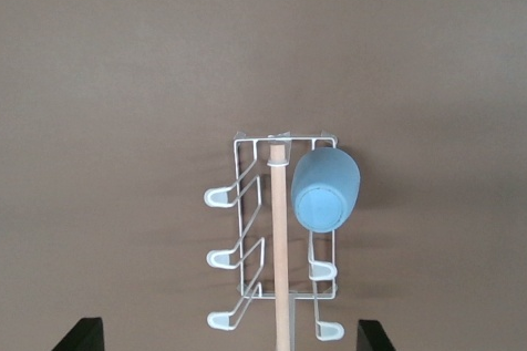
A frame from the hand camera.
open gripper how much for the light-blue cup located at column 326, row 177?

6.7 centimeters

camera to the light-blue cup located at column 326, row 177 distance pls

43.3 centimeters

